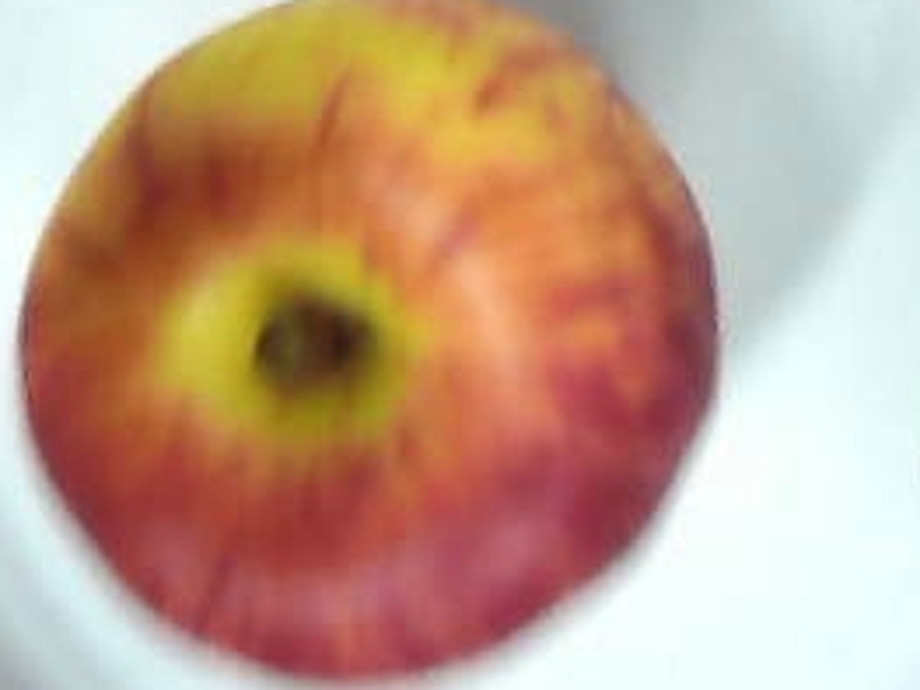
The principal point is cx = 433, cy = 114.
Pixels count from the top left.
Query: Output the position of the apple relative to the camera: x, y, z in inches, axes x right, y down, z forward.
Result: -0.2, 0.8, 5.6
